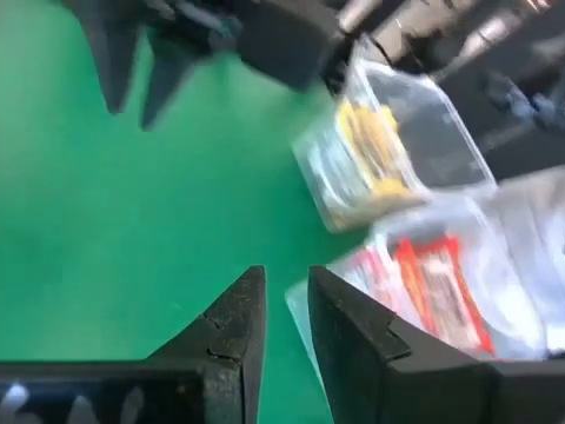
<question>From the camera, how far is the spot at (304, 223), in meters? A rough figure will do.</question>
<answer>roughly 0.51 m</answer>
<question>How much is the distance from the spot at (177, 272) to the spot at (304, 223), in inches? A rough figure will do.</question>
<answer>roughly 8 in</answer>
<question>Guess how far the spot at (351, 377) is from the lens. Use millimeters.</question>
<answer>roughly 72 mm</answer>
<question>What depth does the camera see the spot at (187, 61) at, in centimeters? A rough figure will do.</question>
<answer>roughly 20 cm</answer>
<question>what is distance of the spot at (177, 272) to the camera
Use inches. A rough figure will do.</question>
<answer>roughly 14 in</answer>
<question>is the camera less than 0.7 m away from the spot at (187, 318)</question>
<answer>yes</answer>
